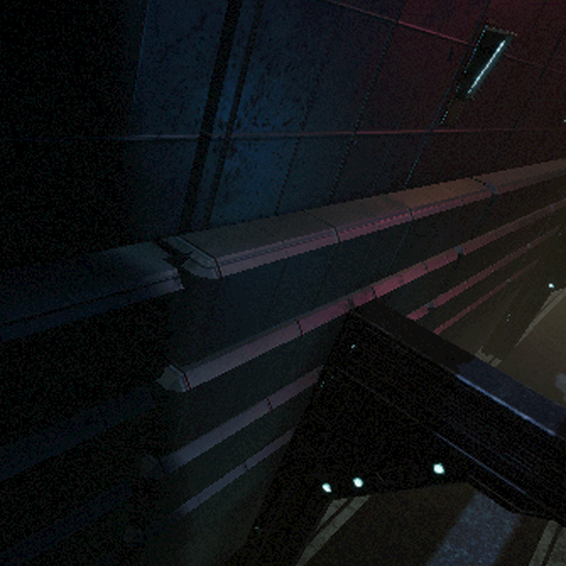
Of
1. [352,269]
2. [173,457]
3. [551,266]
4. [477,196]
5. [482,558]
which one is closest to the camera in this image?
[173,457]

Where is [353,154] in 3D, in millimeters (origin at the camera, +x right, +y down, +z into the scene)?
(528, -989, 4560)

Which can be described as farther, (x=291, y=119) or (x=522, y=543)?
(x=522, y=543)

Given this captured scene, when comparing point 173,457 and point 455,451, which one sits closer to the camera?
point 173,457

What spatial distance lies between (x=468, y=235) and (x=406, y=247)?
237 cm

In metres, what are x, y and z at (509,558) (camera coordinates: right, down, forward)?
(4.16, 5.16, 10.12)

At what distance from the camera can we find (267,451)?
6.15 metres

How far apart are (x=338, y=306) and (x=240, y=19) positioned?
3.28 meters

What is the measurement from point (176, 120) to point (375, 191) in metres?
2.84

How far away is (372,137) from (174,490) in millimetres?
3420

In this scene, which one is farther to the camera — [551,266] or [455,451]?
[551,266]

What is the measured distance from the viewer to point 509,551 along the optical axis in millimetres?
10266

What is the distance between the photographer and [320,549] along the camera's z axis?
8829mm

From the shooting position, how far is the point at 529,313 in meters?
16.7

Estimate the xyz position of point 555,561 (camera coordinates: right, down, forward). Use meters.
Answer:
(5.10, 5.33, 10.43)

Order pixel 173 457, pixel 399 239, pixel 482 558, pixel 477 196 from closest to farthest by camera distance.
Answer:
pixel 173 457 → pixel 399 239 → pixel 477 196 → pixel 482 558

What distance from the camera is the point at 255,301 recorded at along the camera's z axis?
399 centimetres

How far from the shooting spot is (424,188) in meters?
6.85

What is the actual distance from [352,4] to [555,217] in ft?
39.4

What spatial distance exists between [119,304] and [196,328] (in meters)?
0.84

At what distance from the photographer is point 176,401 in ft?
12.5

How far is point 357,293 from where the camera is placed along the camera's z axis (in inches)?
236

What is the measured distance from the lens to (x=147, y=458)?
422 cm
